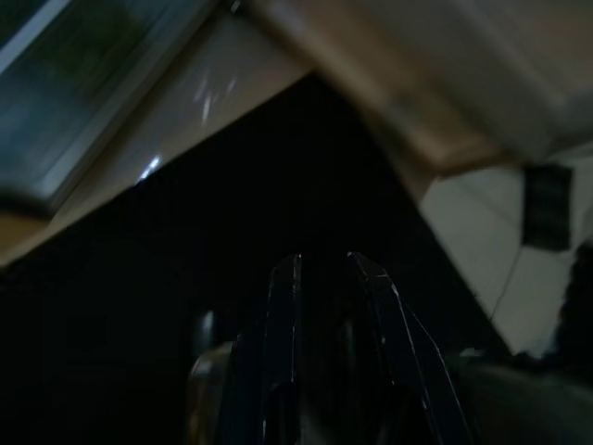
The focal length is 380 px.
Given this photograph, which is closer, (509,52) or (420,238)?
(509,52)

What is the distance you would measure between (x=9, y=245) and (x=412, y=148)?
0.78 metres

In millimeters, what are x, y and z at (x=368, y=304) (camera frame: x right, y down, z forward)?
(15, 19, 83)

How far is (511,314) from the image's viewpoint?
0.90m

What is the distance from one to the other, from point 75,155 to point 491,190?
0.90 m

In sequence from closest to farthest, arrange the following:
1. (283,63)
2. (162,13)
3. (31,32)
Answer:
(31,32)
(162,13)
(283,63)

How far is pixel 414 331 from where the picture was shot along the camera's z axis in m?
0.08

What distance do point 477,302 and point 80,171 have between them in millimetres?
887

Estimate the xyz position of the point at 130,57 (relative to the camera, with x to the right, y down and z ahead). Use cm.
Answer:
(-28.0, -26.6, 61.4)

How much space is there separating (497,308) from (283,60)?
76.5cm

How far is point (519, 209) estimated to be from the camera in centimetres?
94.5

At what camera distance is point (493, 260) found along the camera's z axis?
2.957ft

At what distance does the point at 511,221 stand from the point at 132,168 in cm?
88.2

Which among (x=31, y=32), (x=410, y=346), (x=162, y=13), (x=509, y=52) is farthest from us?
(x=162, y=13)

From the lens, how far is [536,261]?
3.102ft

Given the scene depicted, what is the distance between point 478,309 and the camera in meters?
0.88

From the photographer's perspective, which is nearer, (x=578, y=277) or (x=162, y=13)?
(x=162, y=13)

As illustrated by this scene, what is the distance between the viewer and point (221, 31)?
31.55 inches

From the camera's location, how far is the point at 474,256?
88.6 cm

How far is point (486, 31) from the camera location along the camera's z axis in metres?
0.48

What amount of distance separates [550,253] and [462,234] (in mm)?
284

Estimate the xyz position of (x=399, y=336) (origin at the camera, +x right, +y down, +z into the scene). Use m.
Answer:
(0.020, 0.024, 0.075)

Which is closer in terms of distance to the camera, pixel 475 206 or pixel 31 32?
pixel 31 32
